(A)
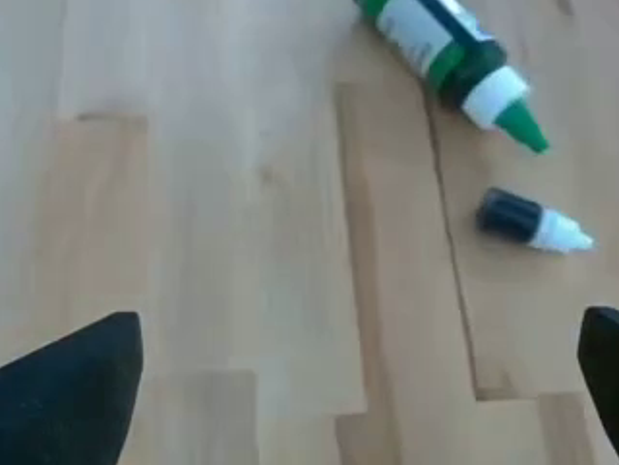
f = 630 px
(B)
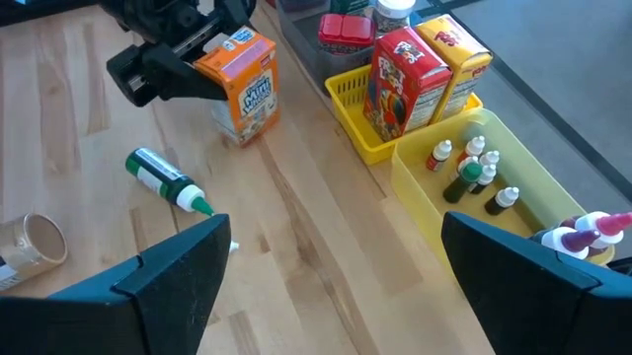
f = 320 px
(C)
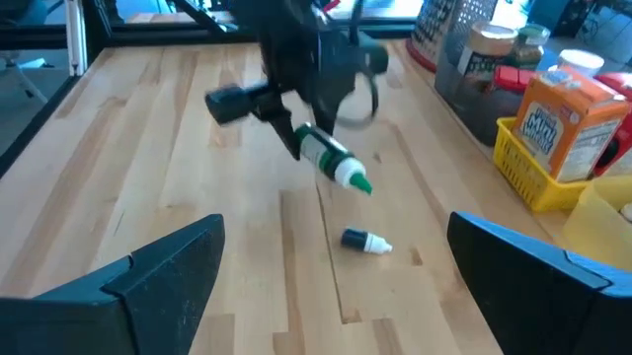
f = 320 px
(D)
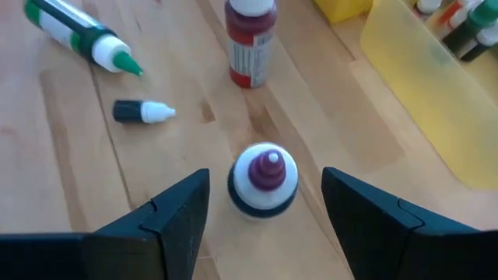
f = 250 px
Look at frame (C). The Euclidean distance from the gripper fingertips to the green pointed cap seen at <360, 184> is 7.8 inches.
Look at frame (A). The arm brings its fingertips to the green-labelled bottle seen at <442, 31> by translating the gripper 1.7 inches right, 1.7 inches up and 7.7 inches forward.
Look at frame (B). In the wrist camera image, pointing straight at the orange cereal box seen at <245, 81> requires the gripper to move up.
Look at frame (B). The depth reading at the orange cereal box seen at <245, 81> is 12.2 inches.
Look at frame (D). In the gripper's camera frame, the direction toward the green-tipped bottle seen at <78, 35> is up.
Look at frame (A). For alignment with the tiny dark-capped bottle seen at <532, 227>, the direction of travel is right.
